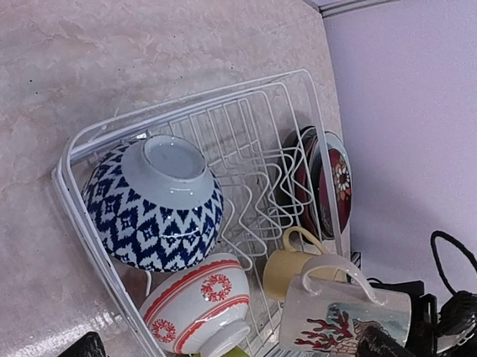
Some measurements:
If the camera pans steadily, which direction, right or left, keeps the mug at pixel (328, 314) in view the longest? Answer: right
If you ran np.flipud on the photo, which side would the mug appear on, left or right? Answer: right
